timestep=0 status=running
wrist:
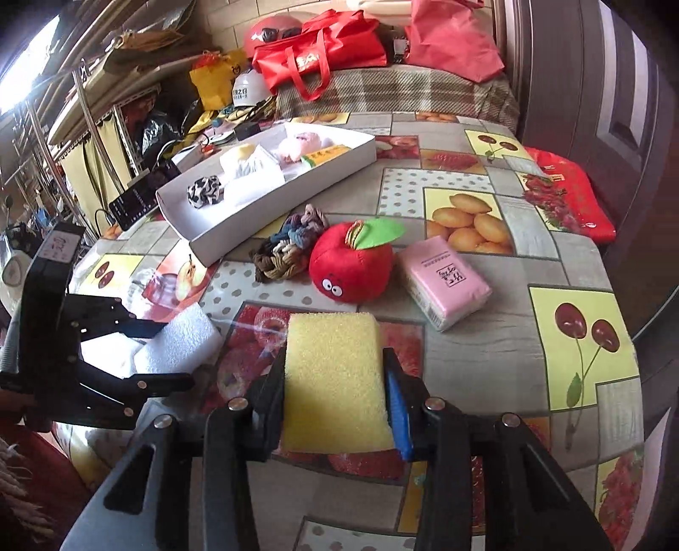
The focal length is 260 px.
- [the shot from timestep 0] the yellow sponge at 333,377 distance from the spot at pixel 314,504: 104 millimeters
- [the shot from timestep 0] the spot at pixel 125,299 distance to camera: 261 millimeters
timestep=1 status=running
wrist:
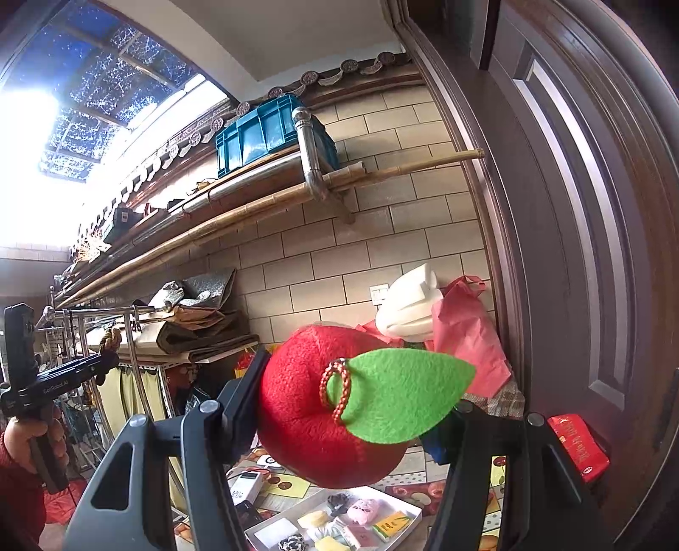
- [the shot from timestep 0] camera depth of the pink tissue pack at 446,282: 182 millimeters
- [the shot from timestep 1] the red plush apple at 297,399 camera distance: 80 millimeters
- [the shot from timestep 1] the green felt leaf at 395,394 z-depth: 69 millimeters
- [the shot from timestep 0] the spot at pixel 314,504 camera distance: 121 millimeters
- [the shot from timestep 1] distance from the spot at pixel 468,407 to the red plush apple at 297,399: 59 millimeters
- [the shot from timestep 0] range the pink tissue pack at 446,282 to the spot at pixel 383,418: 126 millimeters
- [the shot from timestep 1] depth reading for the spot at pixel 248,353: 1094 millimeters
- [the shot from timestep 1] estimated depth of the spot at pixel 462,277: 990 millimeters
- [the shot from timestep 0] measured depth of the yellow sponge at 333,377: 97 millimeters
